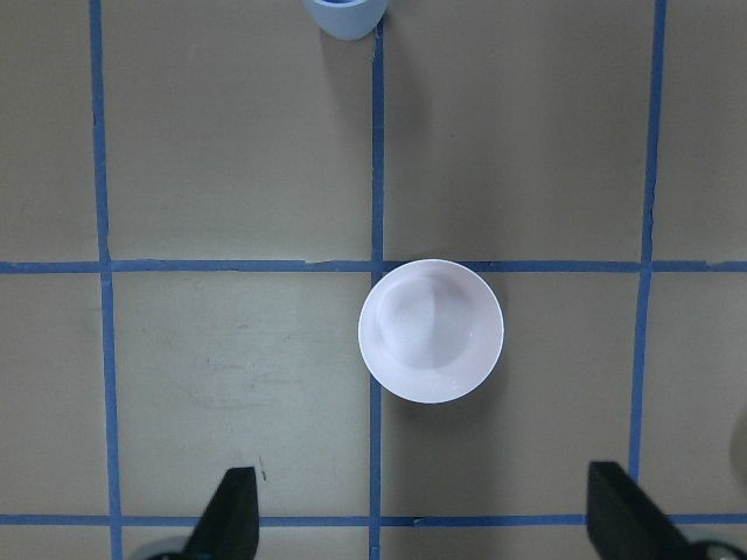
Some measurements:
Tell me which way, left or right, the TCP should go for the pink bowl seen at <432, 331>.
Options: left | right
right

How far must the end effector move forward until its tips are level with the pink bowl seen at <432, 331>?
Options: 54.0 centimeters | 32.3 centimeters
32.3 centimeters

